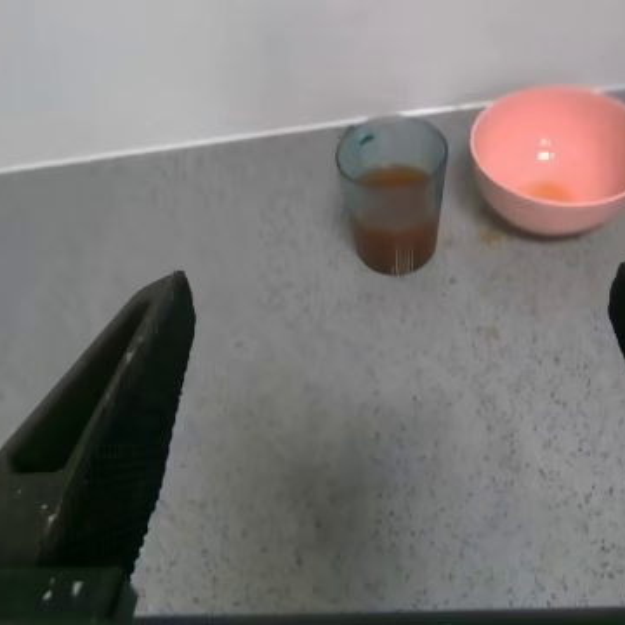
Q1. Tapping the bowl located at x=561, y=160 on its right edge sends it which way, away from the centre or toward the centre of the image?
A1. toward the centre

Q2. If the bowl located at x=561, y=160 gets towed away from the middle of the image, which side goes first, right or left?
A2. right

